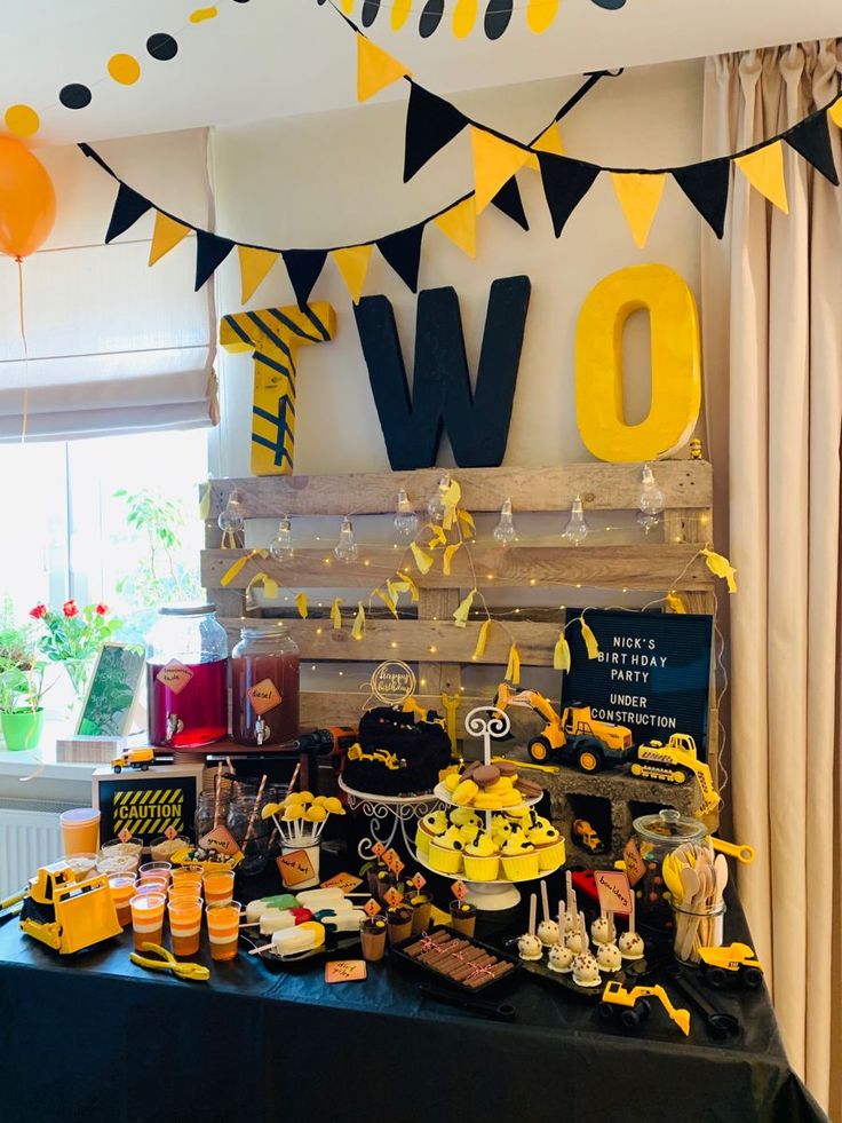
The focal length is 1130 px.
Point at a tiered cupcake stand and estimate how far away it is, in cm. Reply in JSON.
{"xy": [486, 890], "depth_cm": 193.2}
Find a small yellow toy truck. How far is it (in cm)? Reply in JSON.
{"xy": [638, 1006], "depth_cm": 162.6}
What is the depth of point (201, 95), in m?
2.405
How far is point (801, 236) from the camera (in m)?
2.202
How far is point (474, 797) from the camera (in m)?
1.913
